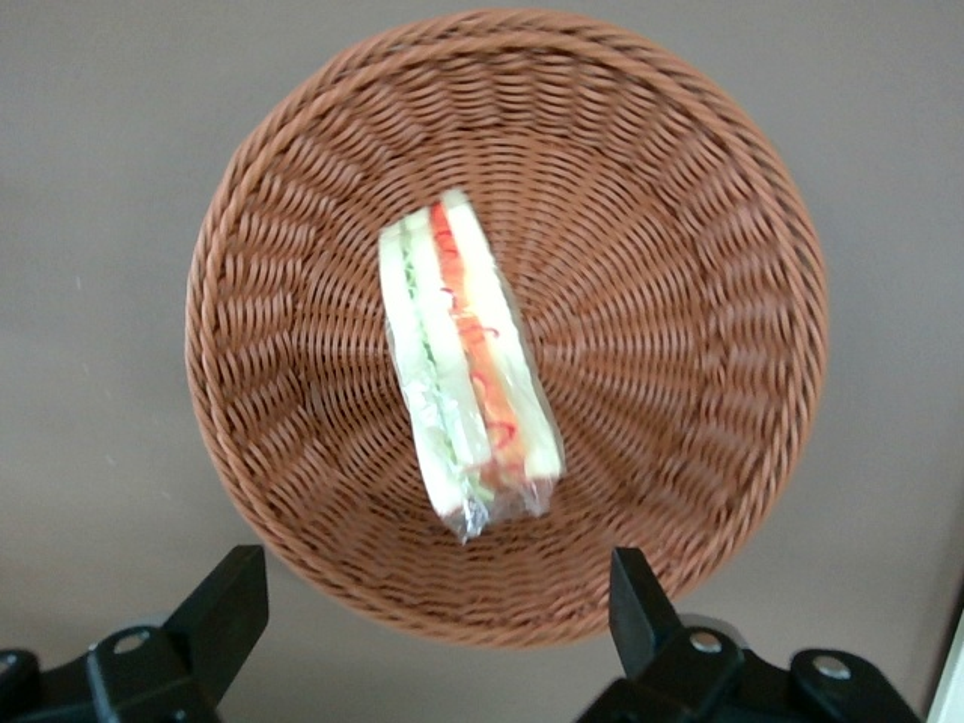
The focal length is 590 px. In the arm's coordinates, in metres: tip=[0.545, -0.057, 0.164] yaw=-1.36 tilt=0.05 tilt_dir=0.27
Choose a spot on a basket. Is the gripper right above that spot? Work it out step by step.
Basket: pixel (643, 217)
Spot straight below the gripper: (451, 501)
Gap right in the image ≈ 0.093 m
Gap up in the image ≈ 0.112 m
Image right, in the arm's axes = (cos(yaw), sin(yaw)) = (cos(-1.36), sin(-1.36)) = (0.209, -0.978)
Image up, in the arm's axes = (-sin(yaw), cos(yaw)) = (0.978, 0.209)
Move = gap right · image right + gap up · image up = 0.093 · (0.209, -0.978) + 0.112 · (0.978, 0.209) = (0.129, -0.068) m
Goal = tip + move = (0.545, -0.057) + (0.129, -0.068) = (0.674, -0.125) m
Distance to move = √(0.129² + (-0.068)²) = 0.146 m
Lined up (within 0.02 m)? 0.146 ≥ 0.02, so no
